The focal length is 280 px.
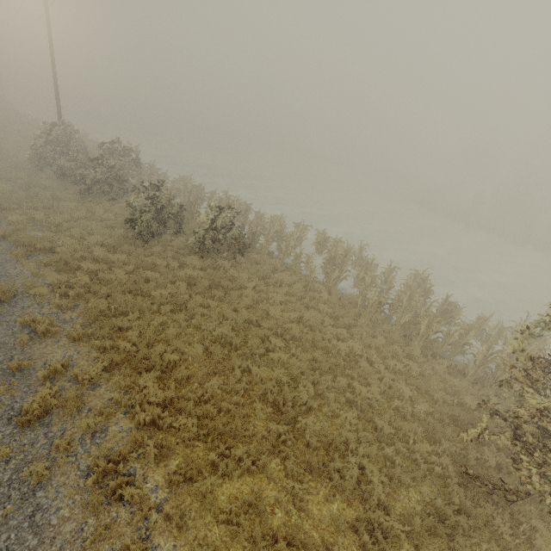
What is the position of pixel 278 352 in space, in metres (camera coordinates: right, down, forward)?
(0.10, 2.55, 9.11)

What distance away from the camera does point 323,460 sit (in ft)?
20.9

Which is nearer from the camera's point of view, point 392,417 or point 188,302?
point 392,417

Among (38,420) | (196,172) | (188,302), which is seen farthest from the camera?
(196,172)

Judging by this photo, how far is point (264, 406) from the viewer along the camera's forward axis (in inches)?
276

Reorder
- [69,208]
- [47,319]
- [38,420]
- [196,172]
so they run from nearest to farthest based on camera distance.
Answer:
[38,420] → [47,319] → [69,208] → [196,172]

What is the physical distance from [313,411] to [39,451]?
5.95 m

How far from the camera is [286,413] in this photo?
7406 mm

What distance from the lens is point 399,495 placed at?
19.9ft

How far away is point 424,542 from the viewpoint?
5328mm

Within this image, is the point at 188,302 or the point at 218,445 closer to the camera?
the point at 218,445

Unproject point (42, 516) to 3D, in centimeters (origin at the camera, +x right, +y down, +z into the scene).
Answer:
(-402, 416, 476)

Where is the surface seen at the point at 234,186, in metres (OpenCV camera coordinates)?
(-4.50, -9.80, 30.31)

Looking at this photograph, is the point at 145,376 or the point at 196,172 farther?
the point at 196,172

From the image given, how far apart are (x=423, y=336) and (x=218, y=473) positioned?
8.50 metres

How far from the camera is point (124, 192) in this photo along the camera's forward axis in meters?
18.4

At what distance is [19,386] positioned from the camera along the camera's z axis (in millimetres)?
6613

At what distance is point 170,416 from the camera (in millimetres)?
6867

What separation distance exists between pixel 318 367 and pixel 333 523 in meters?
3.77

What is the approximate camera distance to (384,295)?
1141 cm
